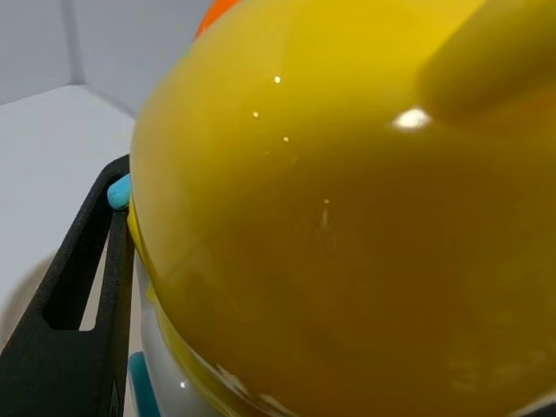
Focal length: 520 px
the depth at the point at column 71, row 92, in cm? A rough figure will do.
85 centimeters or so.
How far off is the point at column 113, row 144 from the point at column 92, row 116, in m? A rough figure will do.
My estimate is 0.11 meters.
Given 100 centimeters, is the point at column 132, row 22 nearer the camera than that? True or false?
true
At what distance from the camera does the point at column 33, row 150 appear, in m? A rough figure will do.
I'd say 0.65 meters.
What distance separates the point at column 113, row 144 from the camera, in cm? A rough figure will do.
The depth is 70 centimeters.
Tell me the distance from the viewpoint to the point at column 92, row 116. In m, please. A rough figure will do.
0.77 meters or so.
